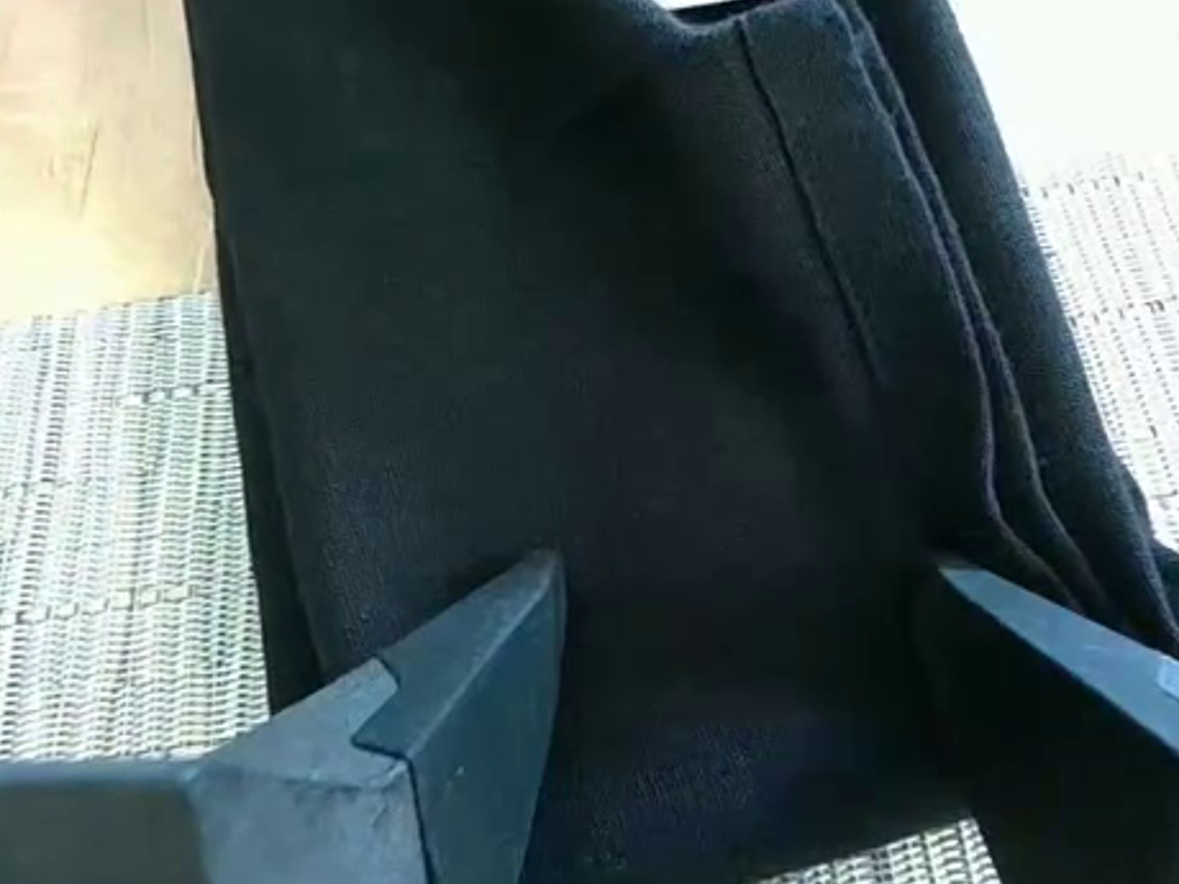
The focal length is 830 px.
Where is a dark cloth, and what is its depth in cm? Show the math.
Location: (652, 334)
Edges: (247, 466), (1080, 368)
Apparent size = sqrt((1080 - 247)^2 + (466 - 368)^2) = 839 px
True size ≈ 12.0 cm
Distance = focal length * true size / apparent size = 830 * 12.0 / 839 = 11.9 cm
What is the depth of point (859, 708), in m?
0.105
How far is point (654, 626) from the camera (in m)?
0.109
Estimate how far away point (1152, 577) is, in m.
0.105
